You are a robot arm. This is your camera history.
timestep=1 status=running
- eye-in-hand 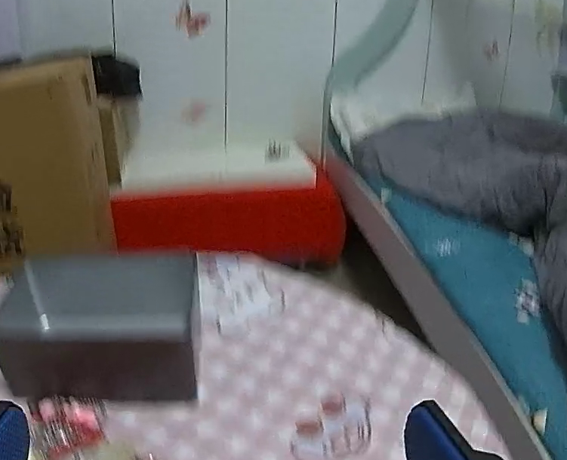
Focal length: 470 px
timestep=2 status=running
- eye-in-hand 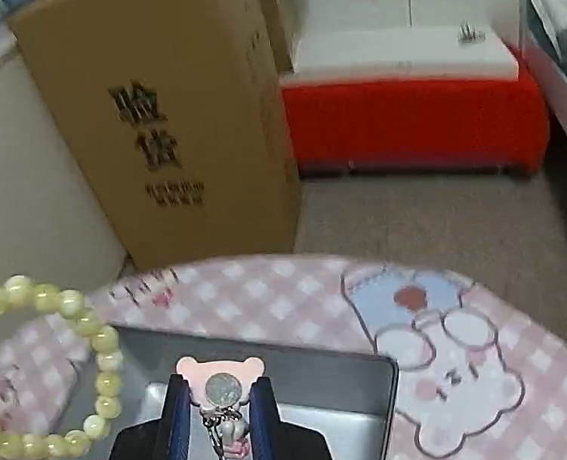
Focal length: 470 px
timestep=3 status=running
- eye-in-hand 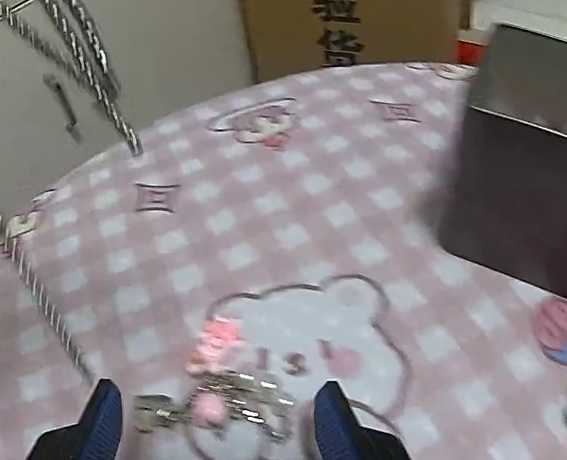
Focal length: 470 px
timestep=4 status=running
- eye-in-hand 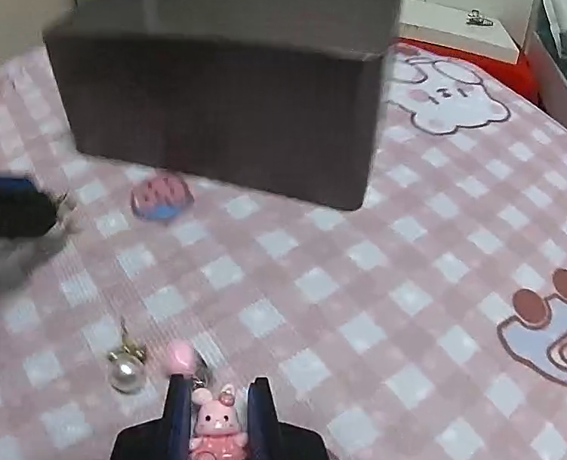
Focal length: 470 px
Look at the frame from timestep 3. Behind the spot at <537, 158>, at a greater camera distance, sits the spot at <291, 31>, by 2.7 feet.
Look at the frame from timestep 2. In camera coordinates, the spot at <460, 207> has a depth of 4.3 feet.
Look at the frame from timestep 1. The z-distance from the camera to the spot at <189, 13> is 4.9 feet.
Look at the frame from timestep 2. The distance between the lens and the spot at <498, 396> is 0.7 feet.
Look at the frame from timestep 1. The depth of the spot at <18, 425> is 0.3 feet.
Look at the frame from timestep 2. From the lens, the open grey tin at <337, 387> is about 0.7 feet away.
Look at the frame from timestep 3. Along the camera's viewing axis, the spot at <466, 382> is 0.5 feet out.
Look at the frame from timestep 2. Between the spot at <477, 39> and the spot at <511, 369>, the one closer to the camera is the spot at <511, 369>.
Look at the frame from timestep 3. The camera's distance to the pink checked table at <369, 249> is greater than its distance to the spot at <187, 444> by 0.2 feet.
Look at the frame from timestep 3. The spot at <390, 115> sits 0.8 feet from the camera.
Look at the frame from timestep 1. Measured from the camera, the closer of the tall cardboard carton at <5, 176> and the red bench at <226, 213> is the tall cardboard carton.
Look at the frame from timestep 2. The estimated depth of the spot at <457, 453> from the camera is 0.7 feet.
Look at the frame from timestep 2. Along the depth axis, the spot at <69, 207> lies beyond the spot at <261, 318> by 2.4 feet.
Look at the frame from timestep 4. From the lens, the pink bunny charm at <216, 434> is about 0.4 feet away.
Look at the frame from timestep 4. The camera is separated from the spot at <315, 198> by 0.6 feet.
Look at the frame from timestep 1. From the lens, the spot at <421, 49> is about 5.6 feet away.
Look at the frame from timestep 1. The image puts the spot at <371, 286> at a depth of 5.4 feet.
